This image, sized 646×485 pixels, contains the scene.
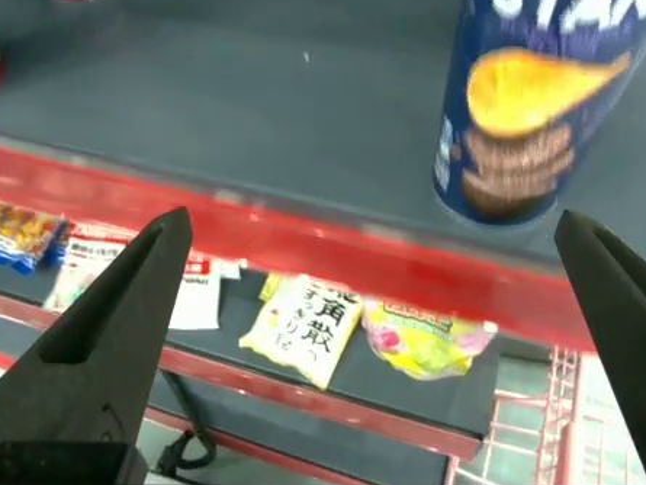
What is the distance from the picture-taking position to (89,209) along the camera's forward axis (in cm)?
28.9

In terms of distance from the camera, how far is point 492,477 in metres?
0.932

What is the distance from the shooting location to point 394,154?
0.263 m

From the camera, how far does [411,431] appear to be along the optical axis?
1.951ft

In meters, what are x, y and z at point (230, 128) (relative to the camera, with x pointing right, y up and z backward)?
(-0.055, 0.068, -0.283)

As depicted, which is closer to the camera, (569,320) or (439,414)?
(569,320)

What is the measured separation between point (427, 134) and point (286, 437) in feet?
2.693

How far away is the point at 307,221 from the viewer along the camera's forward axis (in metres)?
0.248

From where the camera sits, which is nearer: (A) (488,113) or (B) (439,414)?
(A) (488,113)

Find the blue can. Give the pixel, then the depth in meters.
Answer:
(548,98), 0.163 meters

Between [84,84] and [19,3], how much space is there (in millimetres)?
137

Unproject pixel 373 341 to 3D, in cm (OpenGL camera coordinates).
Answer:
(6.3, -12.4, -59.3)

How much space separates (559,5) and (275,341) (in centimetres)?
54.0

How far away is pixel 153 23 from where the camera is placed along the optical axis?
351 millimetres

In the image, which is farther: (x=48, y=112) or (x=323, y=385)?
(x=323, y=385)

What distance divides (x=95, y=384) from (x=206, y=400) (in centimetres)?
98.8

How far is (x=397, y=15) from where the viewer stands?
1.114 feet

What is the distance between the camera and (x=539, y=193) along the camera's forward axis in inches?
8.11
